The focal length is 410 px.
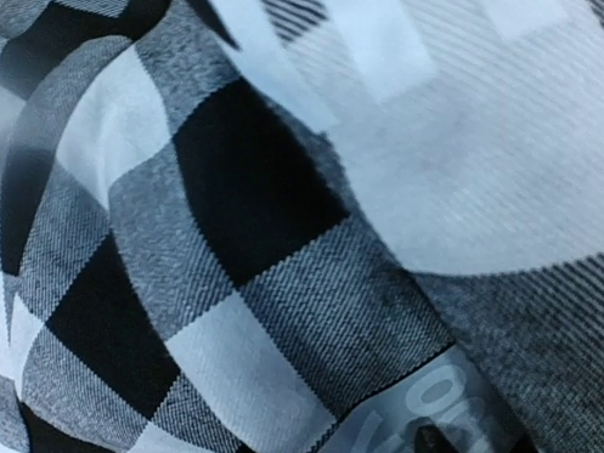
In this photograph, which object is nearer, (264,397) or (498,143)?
(498,143)

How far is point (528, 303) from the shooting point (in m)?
0.05

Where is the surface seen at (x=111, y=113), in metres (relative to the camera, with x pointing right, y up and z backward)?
(-0.049, 0.028, -0.095)

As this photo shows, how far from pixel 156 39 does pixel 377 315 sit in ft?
0.28

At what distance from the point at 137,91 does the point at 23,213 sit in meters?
0.05

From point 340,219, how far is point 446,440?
5.4 centimetres

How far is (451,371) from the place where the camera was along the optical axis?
0.08m

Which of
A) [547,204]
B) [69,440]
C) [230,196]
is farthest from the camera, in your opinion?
[69,440]

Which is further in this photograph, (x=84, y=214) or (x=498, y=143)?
(x=84, y=214)

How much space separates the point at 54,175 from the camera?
9.4 centimetres

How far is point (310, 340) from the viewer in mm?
83

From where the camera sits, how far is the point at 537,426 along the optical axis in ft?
0.17

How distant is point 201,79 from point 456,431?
101 millimetres

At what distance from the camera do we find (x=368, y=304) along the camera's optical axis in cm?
8.1

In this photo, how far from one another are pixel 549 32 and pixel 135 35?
9.9 centimetres

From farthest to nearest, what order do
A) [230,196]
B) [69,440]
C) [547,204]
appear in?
[69,440] → [230,196] → [547,204]

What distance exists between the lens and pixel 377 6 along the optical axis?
0.04 meters

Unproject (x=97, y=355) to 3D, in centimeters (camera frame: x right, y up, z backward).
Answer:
(-5.4, -3.4, -9.7)

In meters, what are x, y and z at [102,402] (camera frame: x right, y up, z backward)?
(-0.057, -0.049, -0.099)

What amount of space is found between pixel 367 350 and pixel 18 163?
0.10 m

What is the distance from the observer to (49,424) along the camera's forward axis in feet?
0.35

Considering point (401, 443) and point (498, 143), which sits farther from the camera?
point (401, 443)

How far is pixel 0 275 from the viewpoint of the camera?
0.324 feet
